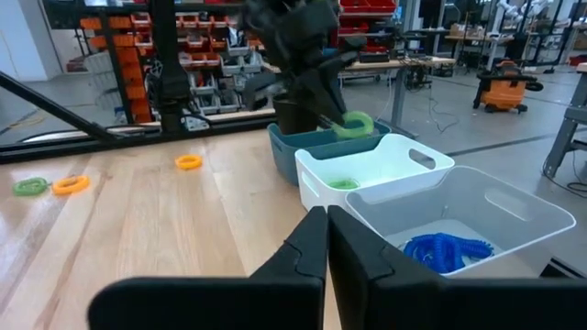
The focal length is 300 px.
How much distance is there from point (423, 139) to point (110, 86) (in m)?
2.888

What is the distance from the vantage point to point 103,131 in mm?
650

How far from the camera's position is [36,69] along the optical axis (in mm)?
4241

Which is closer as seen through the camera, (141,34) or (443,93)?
(141,34)

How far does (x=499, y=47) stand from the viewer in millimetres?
5204

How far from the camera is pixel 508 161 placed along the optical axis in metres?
2.442

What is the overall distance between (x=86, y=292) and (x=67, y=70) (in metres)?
5.735

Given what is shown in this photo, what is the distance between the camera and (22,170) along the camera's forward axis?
577 mm

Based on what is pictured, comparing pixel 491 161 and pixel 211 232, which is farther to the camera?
pixel 491 161

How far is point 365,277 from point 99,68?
9.923 ft

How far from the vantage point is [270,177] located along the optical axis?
0.539 m

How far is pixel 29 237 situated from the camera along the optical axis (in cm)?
39.0

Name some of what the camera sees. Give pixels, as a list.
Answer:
- teal bin [286,146]

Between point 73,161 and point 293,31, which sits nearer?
point 293,31

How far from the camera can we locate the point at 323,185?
355 mm

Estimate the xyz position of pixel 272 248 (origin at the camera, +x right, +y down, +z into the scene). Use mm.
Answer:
(-27, 101, 367)

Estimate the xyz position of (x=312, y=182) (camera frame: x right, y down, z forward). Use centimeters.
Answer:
(2.3, 2.1, 38.9)

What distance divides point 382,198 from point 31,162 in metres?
0.699
